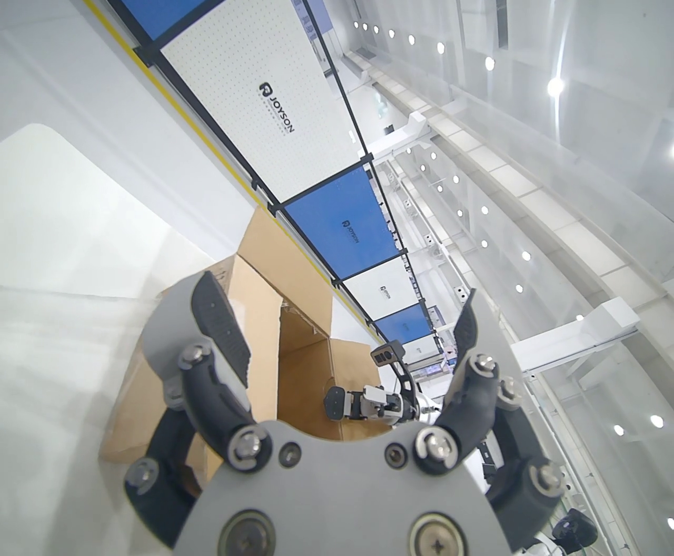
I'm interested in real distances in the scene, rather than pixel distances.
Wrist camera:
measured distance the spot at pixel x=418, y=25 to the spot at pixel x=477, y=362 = 7.81 m
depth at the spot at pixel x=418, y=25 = 5.21 m
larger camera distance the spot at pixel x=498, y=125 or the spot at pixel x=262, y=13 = The spot at pixel x=498, y=125
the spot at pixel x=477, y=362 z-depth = 0.08 m
